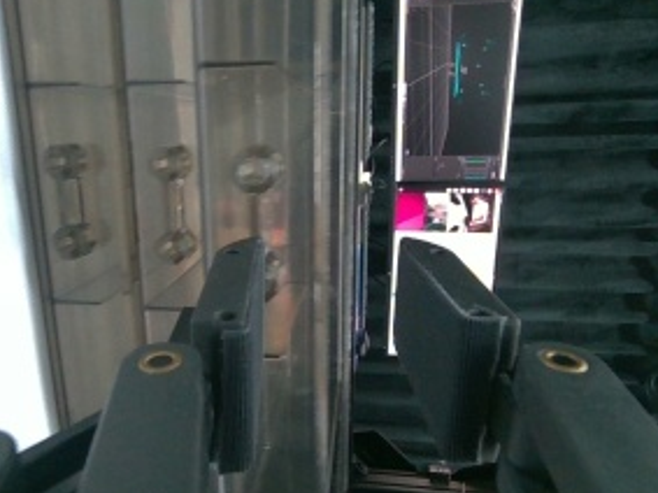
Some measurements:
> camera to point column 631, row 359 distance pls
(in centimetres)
226.9
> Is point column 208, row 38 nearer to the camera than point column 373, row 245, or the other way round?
point column 208, row 38
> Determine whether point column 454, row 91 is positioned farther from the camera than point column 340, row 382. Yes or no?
Yes
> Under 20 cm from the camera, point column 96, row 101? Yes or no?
Yes
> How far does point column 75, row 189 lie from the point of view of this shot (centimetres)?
14.9
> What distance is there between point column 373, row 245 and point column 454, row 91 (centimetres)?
56.5
